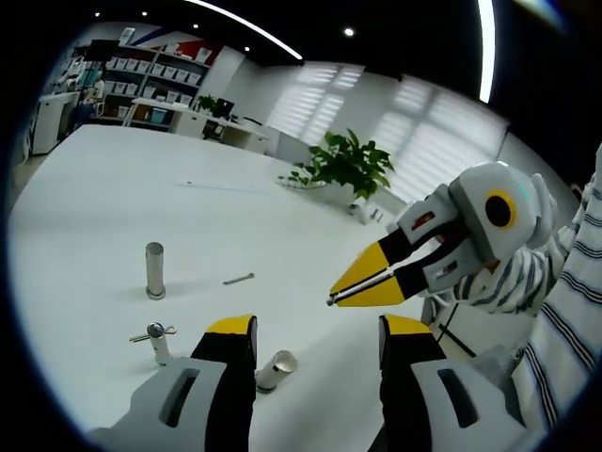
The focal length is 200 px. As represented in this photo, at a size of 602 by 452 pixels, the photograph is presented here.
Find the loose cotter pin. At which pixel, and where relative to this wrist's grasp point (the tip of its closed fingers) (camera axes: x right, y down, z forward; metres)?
[238,280], offset (-0.109, 0.010, 0.143)

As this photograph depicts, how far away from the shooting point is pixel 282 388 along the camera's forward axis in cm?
15.4

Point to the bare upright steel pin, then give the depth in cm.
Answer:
[155,270], 14.6 cm

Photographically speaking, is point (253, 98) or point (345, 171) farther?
point (253, 98)

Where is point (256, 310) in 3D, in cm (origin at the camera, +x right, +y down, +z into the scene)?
(-7.4, 10.0, 23.1)

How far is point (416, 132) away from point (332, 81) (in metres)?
1.83

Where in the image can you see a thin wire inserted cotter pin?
[151,331]

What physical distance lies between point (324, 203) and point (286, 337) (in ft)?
2.27

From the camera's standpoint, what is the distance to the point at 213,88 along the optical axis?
351.2 cm

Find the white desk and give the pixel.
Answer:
(103, 189)

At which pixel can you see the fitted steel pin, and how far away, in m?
(161, 347), 0.094 m

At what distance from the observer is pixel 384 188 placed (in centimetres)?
239.9

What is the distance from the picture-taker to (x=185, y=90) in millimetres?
3009

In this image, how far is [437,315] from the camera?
990 millimetres

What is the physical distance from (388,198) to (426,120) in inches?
48.46

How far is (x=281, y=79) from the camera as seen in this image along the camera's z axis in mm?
3540

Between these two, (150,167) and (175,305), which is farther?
(150,167)

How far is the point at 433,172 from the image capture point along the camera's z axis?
80.81 inches

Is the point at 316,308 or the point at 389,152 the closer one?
the point at 316,308

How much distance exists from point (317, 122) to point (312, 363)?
341.9cm

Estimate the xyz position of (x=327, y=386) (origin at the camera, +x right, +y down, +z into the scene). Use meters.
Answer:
(0.015, 0.176, 0.176)

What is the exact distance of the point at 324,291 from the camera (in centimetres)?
33.6
